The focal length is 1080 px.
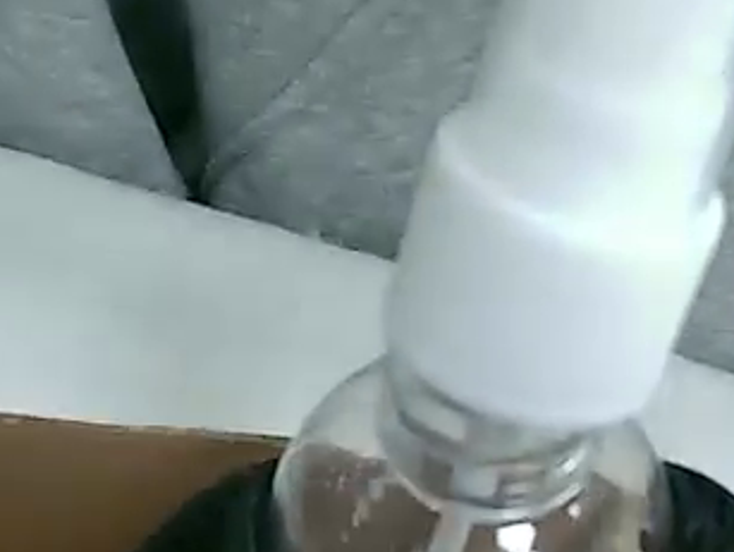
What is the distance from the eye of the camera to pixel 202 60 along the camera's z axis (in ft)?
0.896

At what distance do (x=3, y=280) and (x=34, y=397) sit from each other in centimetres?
3.6

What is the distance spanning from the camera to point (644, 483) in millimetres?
117

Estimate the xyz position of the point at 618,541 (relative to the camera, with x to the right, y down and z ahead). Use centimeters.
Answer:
(2.7, 2.9, 11.3)

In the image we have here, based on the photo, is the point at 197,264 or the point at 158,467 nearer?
the point at 158,467

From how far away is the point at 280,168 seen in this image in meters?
0.271

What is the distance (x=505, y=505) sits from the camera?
0.107 m

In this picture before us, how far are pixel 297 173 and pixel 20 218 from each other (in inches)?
2.64

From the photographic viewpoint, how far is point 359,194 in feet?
0.864

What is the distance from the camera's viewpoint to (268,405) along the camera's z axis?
0.231m

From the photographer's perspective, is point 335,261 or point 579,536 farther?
point 335,261

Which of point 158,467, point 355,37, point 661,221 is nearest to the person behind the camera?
point 661,221

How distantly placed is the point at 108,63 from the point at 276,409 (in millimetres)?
103

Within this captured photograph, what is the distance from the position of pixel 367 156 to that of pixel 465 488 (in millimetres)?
157

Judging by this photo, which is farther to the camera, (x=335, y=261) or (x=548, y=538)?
(x=335, y=261)

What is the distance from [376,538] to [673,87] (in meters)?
0.057

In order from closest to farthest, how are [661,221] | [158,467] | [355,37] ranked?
[661,221] < [158,467] < [355,37]

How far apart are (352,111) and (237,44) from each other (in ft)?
0.105

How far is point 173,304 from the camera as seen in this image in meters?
0.252

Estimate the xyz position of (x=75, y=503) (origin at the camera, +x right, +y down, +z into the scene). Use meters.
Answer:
(-0.048, 0.038, 0.183)

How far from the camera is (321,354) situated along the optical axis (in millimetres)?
241

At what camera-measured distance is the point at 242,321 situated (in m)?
0.249

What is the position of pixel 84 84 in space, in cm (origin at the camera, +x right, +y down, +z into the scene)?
(-6.9, -4.7, 27.8)
